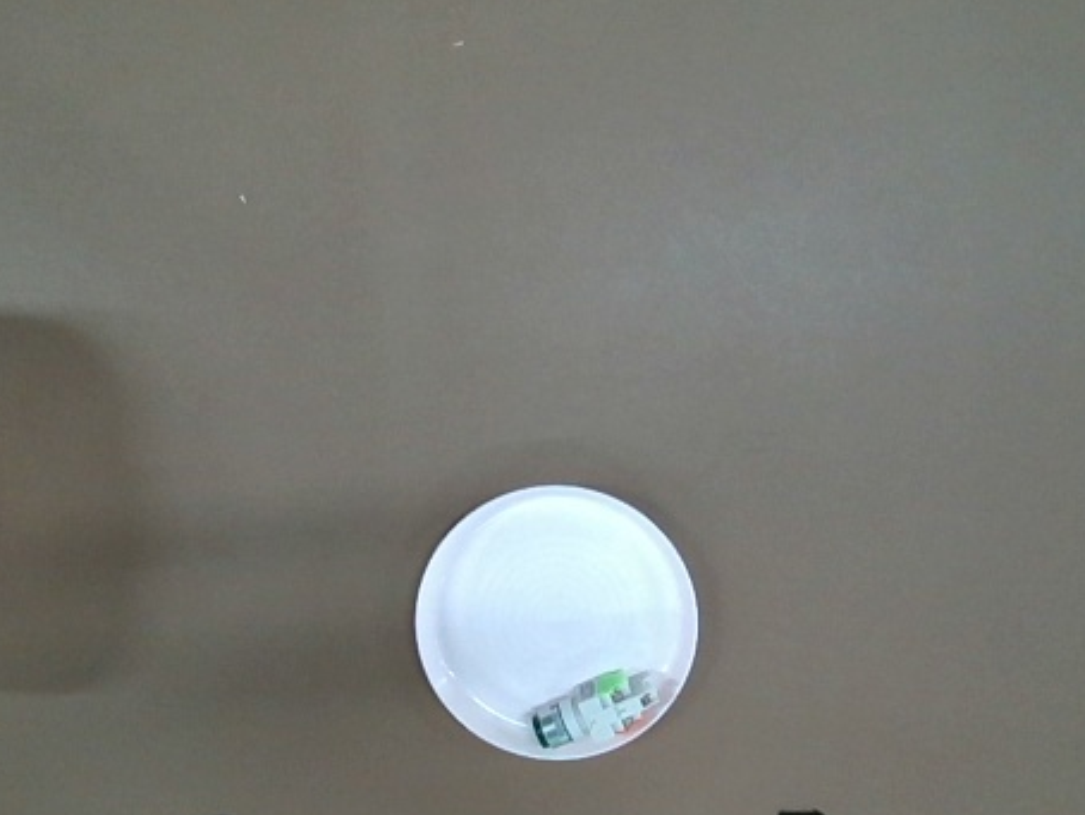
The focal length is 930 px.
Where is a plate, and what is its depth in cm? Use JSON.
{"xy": [553, 589], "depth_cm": 61.5}
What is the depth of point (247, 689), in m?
0.633
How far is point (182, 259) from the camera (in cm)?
59.4
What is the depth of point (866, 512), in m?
0.606
